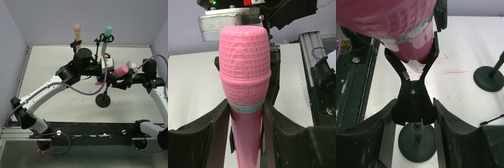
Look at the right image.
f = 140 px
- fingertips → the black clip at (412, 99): 2.0 cm
